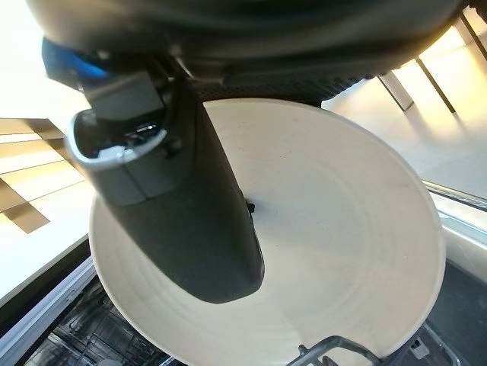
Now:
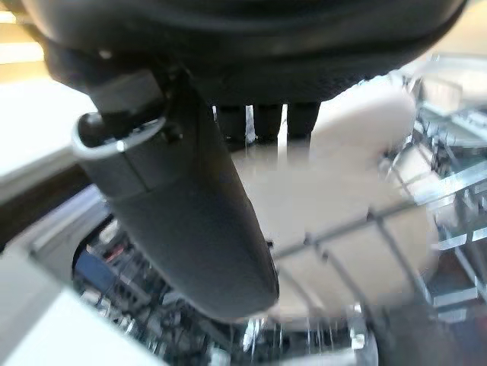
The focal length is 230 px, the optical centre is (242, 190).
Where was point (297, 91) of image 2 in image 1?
on the gripper
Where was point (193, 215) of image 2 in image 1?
on the gripper
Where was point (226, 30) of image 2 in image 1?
on the gripper
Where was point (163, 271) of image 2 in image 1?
on the gripper
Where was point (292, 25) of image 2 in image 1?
on the gripper
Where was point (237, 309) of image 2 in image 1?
moved
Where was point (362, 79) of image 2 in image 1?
on the gripper
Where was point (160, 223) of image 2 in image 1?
on the gripper
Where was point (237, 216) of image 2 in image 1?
on the gripper
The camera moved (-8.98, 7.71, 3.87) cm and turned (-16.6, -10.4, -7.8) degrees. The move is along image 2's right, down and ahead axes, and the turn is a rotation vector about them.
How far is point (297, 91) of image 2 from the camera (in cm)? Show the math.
Same point in image 1: it moves with the camera, so can't triangulate
Depth ≈ 6.8 cm
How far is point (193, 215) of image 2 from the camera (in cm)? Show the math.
Same point in image 1: it moves with the camera, so can't triangulate
Depth ≈ 5.8 cm
